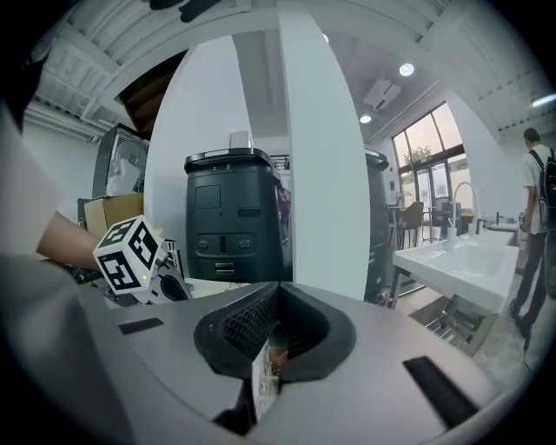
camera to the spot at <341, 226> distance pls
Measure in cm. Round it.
32 cm

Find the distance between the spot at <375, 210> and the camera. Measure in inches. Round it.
26 in

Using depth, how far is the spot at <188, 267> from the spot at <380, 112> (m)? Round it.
6.48 m

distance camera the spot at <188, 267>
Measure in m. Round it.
0.71 m

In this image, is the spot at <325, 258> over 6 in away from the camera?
yes

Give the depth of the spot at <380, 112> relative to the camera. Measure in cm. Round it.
325 cm

